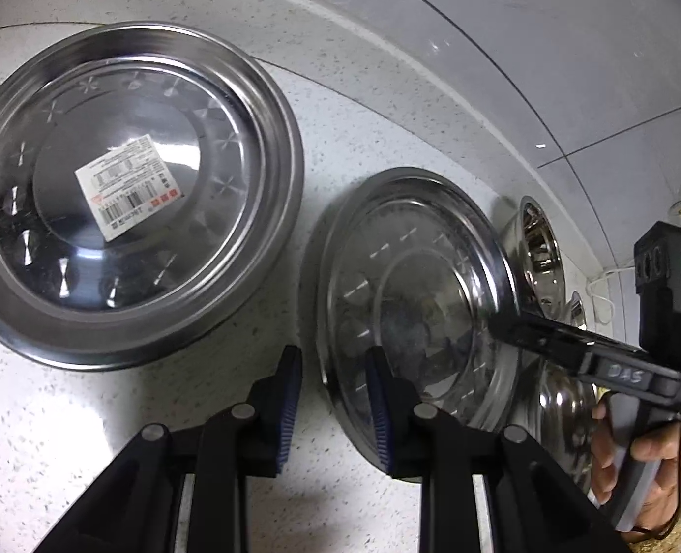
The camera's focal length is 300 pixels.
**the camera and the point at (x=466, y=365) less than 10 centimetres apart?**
No

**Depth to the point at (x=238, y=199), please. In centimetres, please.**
It's about 12.6 centimetres away.

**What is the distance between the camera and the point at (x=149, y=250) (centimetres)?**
Somewhere near 10.1 centimetres.

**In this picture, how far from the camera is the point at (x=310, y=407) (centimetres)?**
It's 12.6 centimetres away.

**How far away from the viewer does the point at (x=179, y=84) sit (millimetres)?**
I'd say 117 millimetres.

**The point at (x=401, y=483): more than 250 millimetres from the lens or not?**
No

